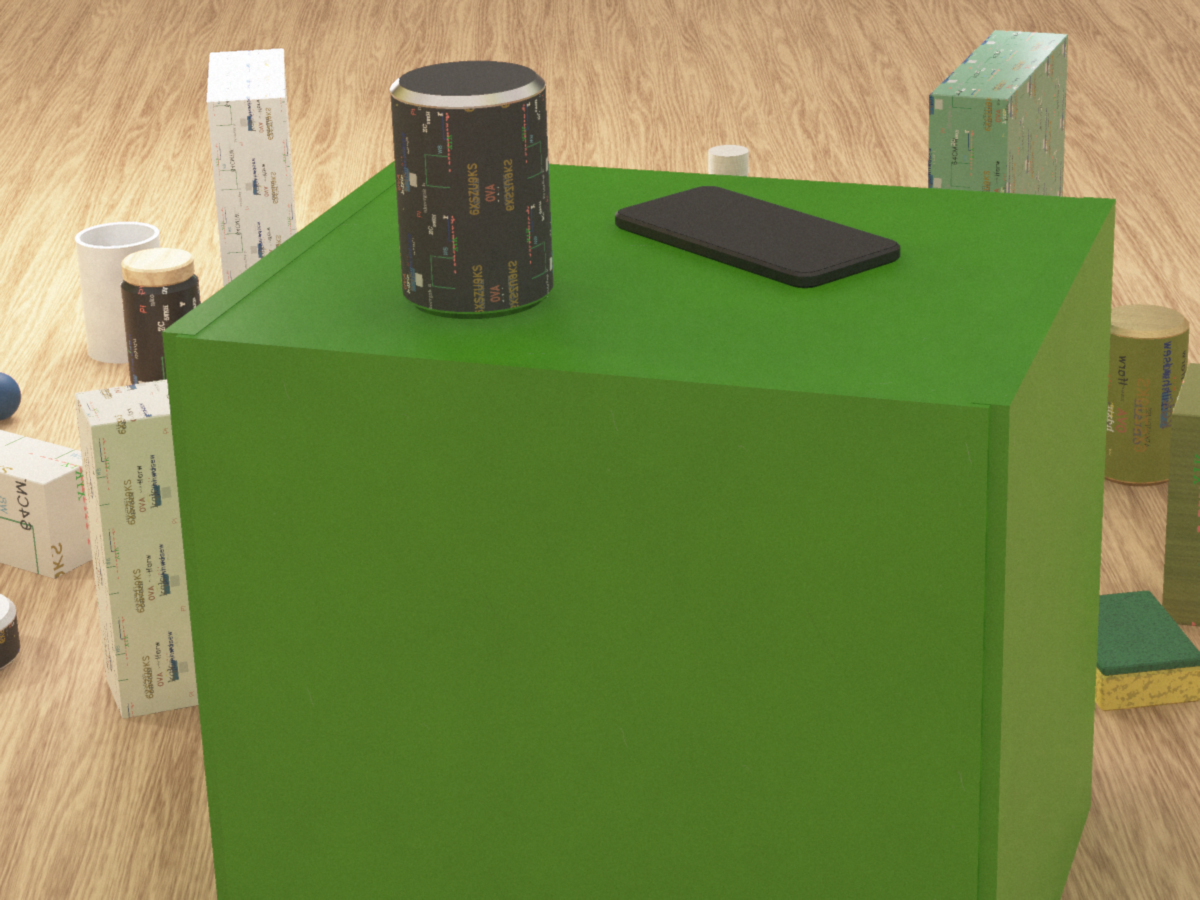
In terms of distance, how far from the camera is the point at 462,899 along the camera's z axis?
1.390 metres

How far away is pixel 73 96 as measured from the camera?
317.7 cm

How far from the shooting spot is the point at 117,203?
9.134 ft

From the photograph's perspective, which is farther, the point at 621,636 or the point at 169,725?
the point at 169,725

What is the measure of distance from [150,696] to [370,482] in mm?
491

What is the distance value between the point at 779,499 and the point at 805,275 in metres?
0.149

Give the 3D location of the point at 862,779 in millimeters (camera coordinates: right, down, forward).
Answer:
(122, 154, 1291)

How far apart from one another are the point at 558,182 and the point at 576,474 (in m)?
0.301

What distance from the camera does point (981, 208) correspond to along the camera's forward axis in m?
1.466

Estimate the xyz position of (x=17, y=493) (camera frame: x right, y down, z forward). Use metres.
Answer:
(-0.409, 0.031, 1.942)

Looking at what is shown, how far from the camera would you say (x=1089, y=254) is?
139.6 cm

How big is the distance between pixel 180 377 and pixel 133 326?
95.1 cm

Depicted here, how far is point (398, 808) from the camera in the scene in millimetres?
1382

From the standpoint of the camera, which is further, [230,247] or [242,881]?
[230,247]

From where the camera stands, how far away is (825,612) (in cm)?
126.5

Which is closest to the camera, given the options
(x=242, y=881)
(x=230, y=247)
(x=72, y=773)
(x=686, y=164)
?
(x=242, y=881)

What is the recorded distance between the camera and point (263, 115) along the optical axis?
91.46 inches
